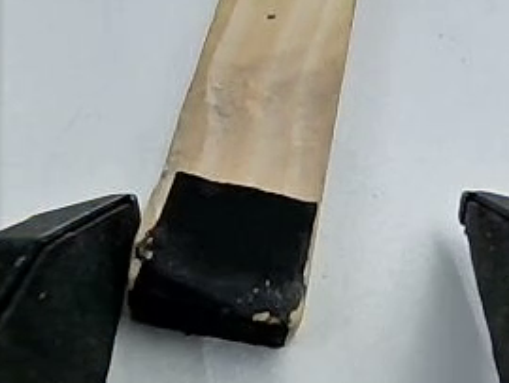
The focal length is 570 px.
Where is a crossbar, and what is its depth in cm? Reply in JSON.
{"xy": [274, 48], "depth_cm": 10.9}
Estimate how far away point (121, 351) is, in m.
0.092
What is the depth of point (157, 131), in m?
0.109
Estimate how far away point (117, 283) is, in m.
0.091
